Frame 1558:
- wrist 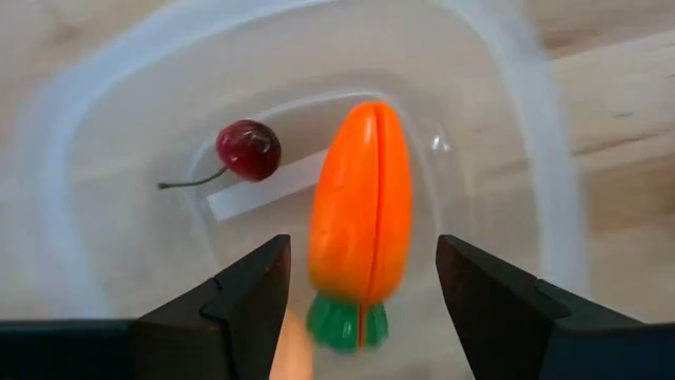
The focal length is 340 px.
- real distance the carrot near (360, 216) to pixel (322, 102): 66 mm
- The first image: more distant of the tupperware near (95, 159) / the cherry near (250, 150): the tupperware
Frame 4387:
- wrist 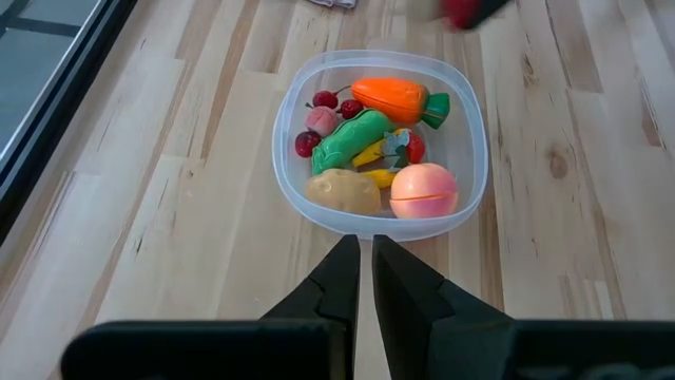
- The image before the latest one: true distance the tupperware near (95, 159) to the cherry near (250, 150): 77 mm
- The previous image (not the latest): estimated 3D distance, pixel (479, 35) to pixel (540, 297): 123 mm
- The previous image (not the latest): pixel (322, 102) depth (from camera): 150 mm
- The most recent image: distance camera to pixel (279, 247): 285 mm
